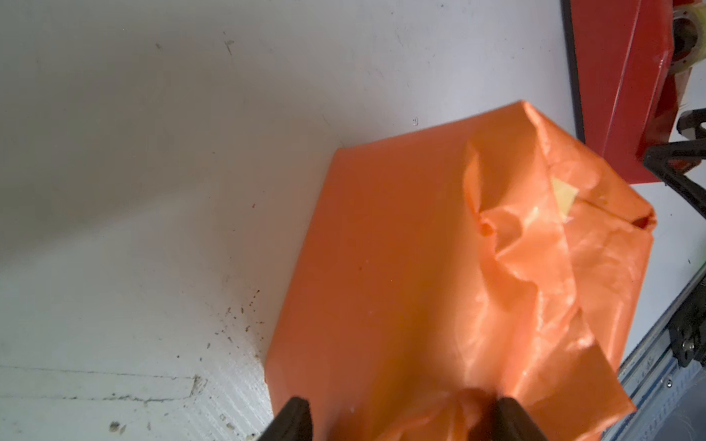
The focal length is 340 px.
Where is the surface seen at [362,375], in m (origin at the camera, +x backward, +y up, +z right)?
(-0.089, -0.038, 0.003)

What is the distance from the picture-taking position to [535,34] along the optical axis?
0.781 ft

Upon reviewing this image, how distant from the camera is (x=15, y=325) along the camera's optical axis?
0.523 ft

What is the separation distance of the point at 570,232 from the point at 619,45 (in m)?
0.214

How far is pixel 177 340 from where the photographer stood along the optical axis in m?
0.179

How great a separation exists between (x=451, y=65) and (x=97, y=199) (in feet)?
0.665

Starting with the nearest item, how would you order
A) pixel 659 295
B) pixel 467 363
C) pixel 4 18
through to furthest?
pixel 467 363, pixel 4 18, pixel 659 295

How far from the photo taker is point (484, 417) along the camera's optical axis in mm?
77

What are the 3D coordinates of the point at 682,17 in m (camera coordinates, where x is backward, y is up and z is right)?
(-0.198, 0.129, 0.223)

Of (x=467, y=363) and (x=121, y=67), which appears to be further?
(x=121, y=67)

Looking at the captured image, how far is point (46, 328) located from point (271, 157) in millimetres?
116

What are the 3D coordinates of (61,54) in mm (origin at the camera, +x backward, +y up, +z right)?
(-155, 62, -116)

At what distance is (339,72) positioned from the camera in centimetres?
19.3

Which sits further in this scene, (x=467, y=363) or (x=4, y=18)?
(x=4, y=18)

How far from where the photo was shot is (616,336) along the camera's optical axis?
0.093 meters

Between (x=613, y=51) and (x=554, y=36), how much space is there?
0.146ft

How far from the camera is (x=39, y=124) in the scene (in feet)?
0.510

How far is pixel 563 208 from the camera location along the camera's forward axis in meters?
0.088

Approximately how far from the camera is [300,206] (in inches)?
7.59

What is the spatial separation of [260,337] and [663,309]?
44.8 cm

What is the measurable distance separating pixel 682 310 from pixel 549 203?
46.1 cm

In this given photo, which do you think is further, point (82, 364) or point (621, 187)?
point (82, 364)

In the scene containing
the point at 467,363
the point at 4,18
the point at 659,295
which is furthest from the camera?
the point at 659,295
